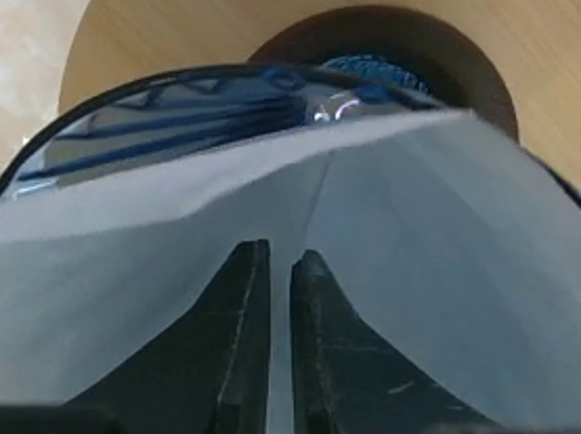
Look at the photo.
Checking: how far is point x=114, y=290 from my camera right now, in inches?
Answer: 5.4 in
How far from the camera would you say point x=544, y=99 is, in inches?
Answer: 6.0 in
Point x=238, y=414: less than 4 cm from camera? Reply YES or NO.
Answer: NO
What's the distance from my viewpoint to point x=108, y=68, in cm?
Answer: 14.6 cm
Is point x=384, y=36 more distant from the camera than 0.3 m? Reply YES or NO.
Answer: NO
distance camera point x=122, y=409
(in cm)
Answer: 7.8 cm
